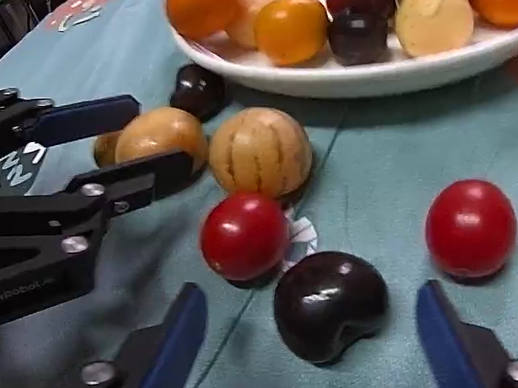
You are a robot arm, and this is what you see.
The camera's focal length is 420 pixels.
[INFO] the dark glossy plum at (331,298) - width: 3.5 cm
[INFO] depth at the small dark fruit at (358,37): 19.4 cm
